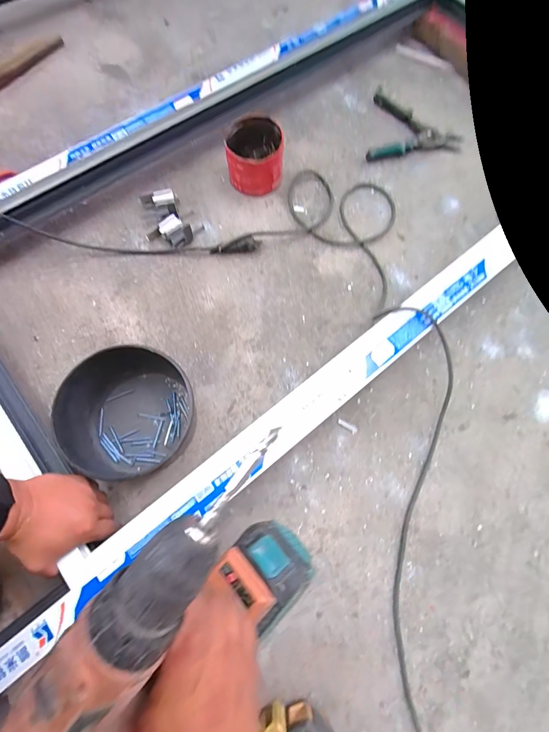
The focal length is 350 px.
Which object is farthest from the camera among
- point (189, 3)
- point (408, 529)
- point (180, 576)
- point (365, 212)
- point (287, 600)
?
point (189, 3)

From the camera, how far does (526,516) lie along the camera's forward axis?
547 mm

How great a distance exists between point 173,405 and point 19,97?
0.857 meters

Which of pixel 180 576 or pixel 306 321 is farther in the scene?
pixel 306 321

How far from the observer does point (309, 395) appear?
483 mm

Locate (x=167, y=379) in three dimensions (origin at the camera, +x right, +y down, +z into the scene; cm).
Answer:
(-18.0, 2.3, 58.0)

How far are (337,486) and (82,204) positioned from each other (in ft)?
2.351

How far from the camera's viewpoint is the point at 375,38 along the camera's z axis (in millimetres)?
749

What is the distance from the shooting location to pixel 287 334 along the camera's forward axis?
618 millimetres

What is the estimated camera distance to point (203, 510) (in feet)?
1.427

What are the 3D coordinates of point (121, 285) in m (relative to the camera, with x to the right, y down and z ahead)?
(-0.284, -0.149, 0.642)

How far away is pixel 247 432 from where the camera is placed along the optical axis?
1.535 feet

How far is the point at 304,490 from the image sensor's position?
1.798 ft

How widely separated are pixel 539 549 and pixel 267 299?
0.594 m

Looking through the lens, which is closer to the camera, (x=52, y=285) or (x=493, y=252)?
(x=493, y=252)

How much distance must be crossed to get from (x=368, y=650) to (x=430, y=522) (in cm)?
19.9

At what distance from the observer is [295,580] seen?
32.2 centimetres

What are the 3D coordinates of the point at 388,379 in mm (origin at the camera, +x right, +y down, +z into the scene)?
(198, 23, 601)

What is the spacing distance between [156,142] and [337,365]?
1.813 feet

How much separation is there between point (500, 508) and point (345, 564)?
0.266 meters

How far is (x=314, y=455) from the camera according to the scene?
563 millimetres

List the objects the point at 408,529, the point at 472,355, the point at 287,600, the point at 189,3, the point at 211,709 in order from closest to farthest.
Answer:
the point at 211,709 < the point at 287,600 < the point at 408,529 < the point at 472,355 < the point at 189,3
